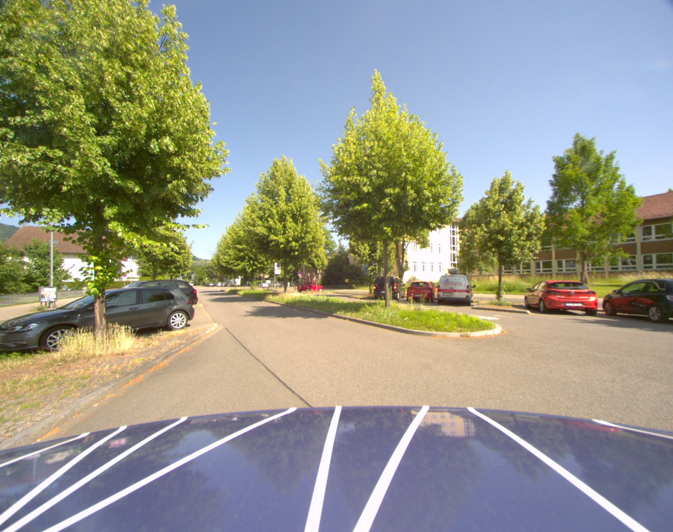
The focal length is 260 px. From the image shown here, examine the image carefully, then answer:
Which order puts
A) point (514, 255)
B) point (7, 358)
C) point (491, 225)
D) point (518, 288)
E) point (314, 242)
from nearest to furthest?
point (7, 358) → point (514, 255) → point (491, 225) → point (314, 242) → point (518, 288)

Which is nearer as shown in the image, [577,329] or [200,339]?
[200,339]

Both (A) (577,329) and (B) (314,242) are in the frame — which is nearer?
(A) (577,329)

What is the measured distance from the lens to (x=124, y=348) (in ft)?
17.5

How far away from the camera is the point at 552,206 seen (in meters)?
26.3

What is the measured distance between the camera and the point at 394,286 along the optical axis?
59.9 ft

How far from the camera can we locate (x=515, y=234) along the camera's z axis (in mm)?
12179

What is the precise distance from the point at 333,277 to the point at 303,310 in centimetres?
3172

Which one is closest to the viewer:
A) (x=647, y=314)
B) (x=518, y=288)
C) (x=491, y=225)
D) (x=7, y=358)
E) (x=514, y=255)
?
(x=7, y=358)

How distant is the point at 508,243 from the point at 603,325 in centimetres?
511

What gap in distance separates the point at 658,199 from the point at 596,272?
16495mm

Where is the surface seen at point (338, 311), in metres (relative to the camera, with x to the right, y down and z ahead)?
(0.07, 1.97, 10.98)

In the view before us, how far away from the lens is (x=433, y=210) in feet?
25.8

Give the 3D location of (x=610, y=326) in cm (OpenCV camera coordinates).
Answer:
(883, 196, 812)

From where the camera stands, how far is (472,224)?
13244 mm

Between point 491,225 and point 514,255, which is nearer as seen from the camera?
point 514,255

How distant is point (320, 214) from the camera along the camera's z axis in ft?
29.7

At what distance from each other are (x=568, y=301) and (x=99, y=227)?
48.7 feet

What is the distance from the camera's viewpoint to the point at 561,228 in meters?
24.1

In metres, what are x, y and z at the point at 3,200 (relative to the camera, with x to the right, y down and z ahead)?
(-5.42, -1.05, 4.31)

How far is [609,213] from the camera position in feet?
80.8

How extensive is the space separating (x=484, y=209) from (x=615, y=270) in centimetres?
3646

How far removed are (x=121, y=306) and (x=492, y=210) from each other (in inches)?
614
